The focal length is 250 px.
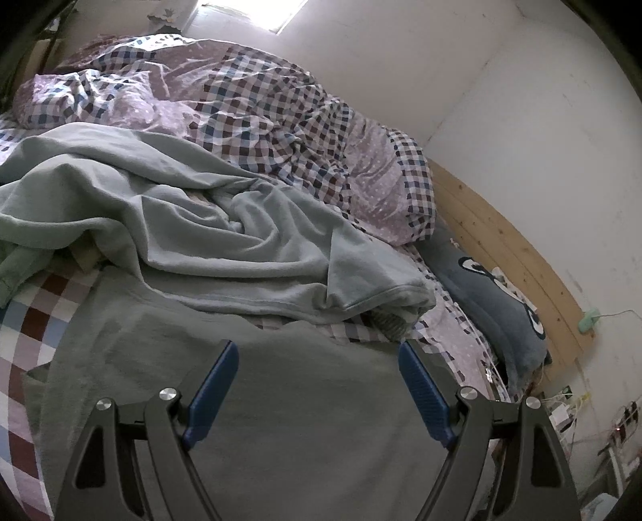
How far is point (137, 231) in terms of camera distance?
174 mm

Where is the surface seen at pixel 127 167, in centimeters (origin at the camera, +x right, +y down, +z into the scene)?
(-22.9, -13.5, 21.2)

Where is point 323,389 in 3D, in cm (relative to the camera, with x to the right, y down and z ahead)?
(0.6, 9.5, 19.4)

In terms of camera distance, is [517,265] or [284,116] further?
[517,265]

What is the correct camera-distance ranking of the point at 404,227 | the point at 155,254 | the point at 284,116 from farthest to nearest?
the point at 404,227
the point at 284,116
the point at 155,254

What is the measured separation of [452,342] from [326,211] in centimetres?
41.3

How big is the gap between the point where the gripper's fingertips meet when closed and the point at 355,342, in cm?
20.6

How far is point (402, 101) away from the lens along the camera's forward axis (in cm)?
112.2

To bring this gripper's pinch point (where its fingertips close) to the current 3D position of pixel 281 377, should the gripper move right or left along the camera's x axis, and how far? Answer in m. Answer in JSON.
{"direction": "left", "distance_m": 0.027}

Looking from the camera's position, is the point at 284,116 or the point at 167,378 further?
the point at 284,116

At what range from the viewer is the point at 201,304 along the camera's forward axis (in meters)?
0.214

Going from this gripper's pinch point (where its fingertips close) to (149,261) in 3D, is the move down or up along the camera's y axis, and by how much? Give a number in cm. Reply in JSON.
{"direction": "up", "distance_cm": 5.0}

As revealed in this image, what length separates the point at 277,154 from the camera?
0.620 m

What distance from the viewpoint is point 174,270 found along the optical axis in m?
0.209

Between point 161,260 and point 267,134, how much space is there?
21.27 inches

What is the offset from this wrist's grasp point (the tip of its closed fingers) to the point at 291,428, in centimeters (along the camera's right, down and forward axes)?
(-1.8, 7.6, 2.6)

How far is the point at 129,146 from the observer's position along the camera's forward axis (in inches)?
8.68

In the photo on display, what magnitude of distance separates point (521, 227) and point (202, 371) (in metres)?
1.308

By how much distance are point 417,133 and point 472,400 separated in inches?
67.41

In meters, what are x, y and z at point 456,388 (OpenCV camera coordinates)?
(0.051, 0.040, 0.073)

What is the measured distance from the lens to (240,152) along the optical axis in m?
0.526

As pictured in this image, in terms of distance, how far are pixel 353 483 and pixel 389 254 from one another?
29.6cm

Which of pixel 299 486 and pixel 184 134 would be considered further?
pixel 184 134

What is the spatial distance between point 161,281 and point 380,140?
3.155ft

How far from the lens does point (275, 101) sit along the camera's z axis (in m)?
0.635

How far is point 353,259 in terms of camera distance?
0.312 metres

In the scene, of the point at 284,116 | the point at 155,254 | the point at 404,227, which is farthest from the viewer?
the point at 404,227
